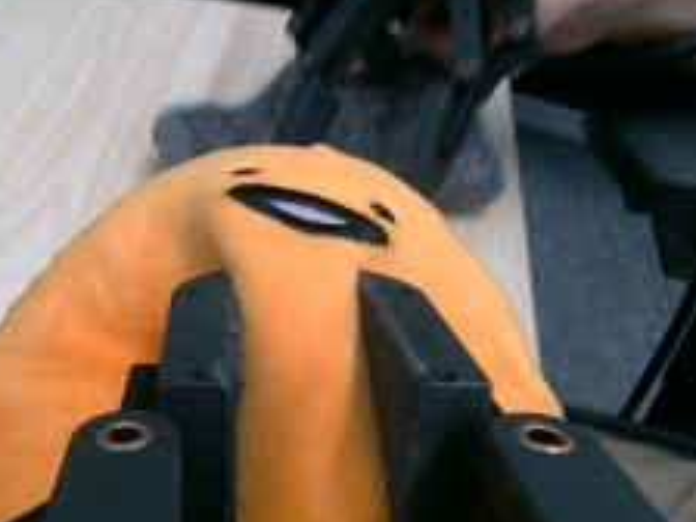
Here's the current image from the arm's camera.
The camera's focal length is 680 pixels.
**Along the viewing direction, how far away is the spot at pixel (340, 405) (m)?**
About 0.09 m

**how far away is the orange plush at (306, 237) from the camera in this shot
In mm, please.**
About 115 mm

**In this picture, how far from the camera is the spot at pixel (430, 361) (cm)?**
About 8 cm

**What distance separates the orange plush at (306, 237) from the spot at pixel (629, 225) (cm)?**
About 143 cm

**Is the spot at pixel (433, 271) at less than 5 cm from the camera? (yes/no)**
No

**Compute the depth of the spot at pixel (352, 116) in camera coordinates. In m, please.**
About 0.32 m

